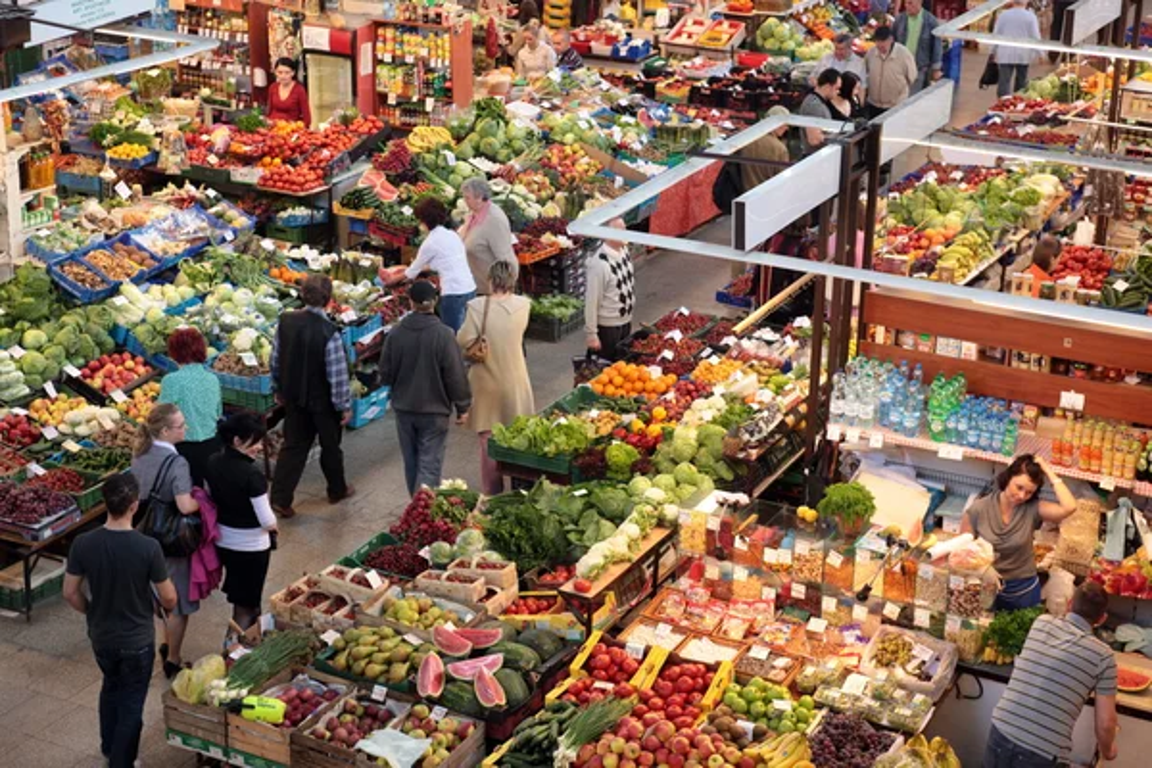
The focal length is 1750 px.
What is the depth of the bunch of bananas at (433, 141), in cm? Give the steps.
Endpoints: (406, 142), (451, 134)
Actual size ≈ 37.4 cm
Apparent size = sqrt((451 - 406)^2 + (142 - 134)^2) = 46 px
Depth = focal length * actual size / apparent size = 1750 * 37.4 / 46 = 1422.8 cm
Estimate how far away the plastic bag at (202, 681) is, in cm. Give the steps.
Endpoints: (218, 653), (182, 701)
Actual size ≈ 25.1 cm
Apparent size = sqrt((218 - 182)^2 + (701 - 653)^2) = 60 px
Depth = focal length * actual size / apparent size = 1750 * 25.1 / 60 = 732.1 cm
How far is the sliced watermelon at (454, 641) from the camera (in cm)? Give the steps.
Endpoints: (434, 627), (465, 655)
Actual size ≈ 18.2 cm
Apparent size = sqrt((465 - 434)^2 + (655 - 627)^2) = 42 px
Depth = focal length * actual size / apparent size = 1750 * 18.2 / 42 = 758.3 cm
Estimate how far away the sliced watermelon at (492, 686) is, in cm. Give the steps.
Endpoints: (481, 668), (501, 709)
Actual size ≈ 18.8 cm
Apparent size = sqrt((501 - 481)^2 + (709 - 668)^2) = 46 px
Depth = focal length * actual size / apparent size = 1750 * 18.8 / 46 = 715.2 cm
